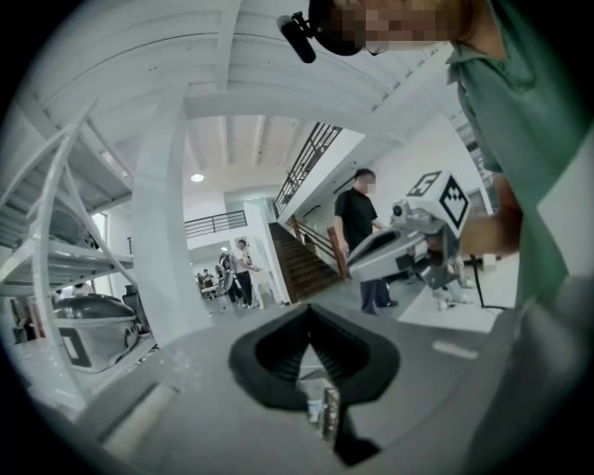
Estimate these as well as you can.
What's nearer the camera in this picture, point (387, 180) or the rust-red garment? not found
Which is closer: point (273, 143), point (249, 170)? point (273, 143)
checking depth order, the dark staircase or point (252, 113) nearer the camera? point (252, 113)
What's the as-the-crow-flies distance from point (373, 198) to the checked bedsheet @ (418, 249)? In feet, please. no checked bedsheet visible
